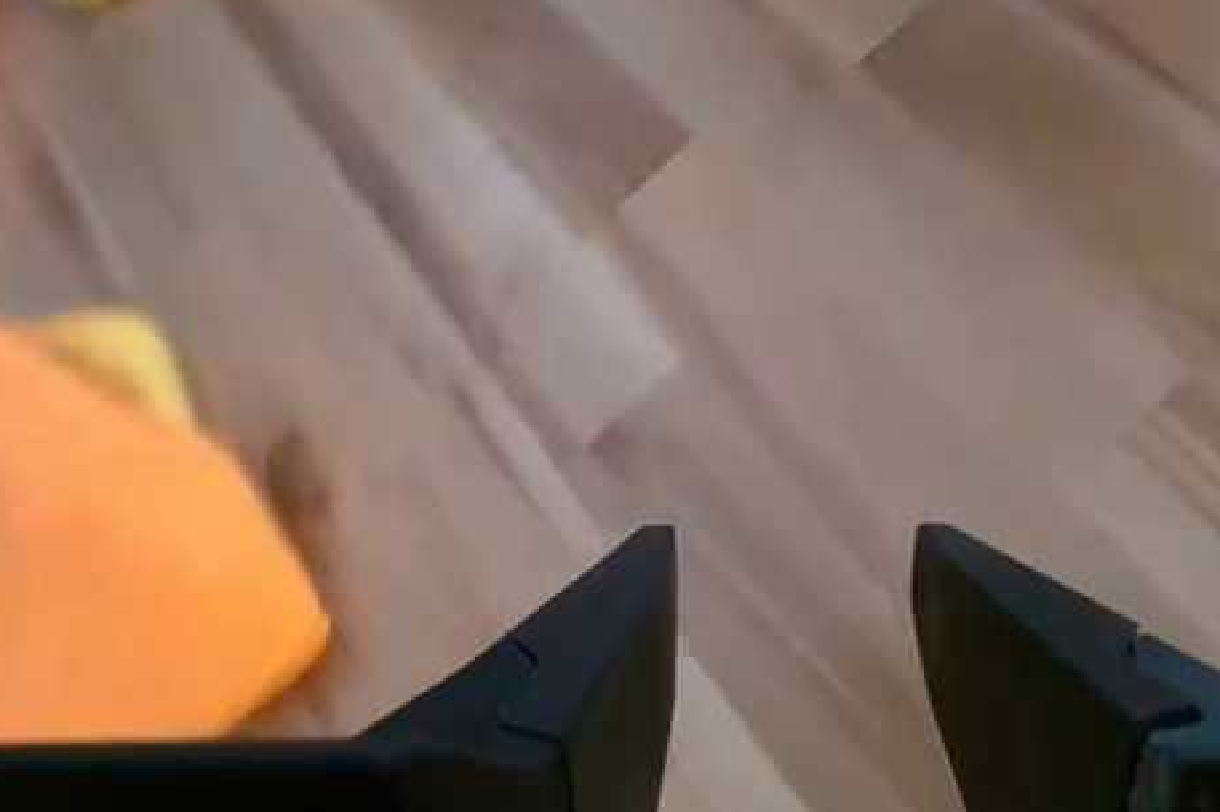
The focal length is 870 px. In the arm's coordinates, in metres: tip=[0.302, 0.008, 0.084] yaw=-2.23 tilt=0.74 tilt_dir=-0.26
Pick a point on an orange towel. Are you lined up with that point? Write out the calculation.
Orange towel: at (89, 602)
Where the gripper would land if lowered vertically: (916, 619)
Offset right in the picture ~ -0.198 m
Offset up in the picture ~ 0.005 m
Picture right, in the arm's axes = (cos(yaw), sin(yaw)) = (cos(-2.23), sin(-2.23)) = (-0.612, -0.790)
Picture up, in the arm's axes = (-sin(yaw), cos(yaw)) = (0.790, -0.612)
Move = offset right * picture right + offset up * picture up = -0.198 * (-0.612, -0.790) + 0.005 * (0.790, -0.612) = (0.125, 0.153) m
Target = tip + move = (0.302, 0.008) + (0.125, 0.153) = (0.427, 0.161) m
Distance to move = sqrt(0.125**2 + 0.153**2) = 0.198 m
Lined up (within 0.02 m)? 0.198 >= 0.02, so no
